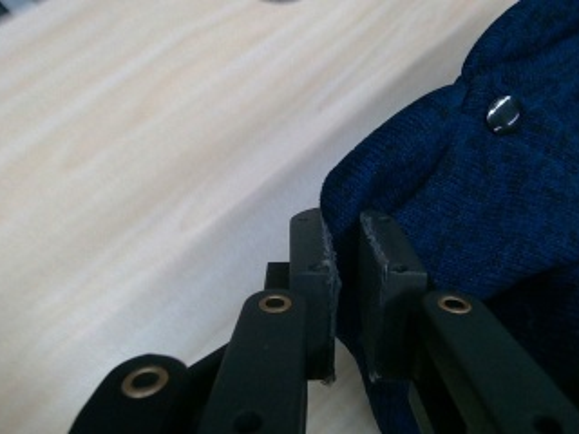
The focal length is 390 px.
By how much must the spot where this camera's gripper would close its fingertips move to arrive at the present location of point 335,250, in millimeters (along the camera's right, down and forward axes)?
(-3, 1, -18)

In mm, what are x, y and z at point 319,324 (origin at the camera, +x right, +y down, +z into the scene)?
(6, 22, 80)

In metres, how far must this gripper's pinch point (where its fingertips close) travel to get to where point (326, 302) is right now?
0.036

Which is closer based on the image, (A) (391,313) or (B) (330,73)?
(A) (391,313)

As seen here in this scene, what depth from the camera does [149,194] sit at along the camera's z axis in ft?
0.672

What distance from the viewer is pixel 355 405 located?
6.61 inches

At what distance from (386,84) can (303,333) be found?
7.95 inches

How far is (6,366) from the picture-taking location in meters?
0.175

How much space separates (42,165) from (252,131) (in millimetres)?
112

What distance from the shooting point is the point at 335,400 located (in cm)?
16.9

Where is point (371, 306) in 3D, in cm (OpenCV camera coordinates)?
(1.7, 1.9, 8.1)

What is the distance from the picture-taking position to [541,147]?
98 mm

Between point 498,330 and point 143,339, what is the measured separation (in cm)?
15.8

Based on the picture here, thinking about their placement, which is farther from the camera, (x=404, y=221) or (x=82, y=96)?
(x=82, y=96)

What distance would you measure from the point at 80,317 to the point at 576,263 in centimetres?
19.1

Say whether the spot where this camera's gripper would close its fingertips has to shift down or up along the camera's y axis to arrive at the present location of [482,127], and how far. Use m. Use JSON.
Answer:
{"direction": "up", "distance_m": 0.031}

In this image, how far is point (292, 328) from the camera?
65mm

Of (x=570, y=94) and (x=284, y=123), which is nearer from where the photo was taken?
(x=570, y=94)

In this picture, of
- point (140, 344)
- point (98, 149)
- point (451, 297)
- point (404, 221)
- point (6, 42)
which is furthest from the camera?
point (6, 42)

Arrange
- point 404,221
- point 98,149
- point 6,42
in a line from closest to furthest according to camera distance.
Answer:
point 404,221
point 98,149
point 6,42

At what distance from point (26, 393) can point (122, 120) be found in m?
0.140

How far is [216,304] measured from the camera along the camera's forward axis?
18.4 centimetres

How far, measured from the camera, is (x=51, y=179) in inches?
8.19

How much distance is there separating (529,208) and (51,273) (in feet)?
0.652

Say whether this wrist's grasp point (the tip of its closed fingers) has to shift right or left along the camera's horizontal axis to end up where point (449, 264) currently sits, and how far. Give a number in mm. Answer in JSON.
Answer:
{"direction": "right", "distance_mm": 24}

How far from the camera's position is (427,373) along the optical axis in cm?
6.9

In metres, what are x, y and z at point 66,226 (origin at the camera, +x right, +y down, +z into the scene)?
(-0.111, 0.005, 0.199)
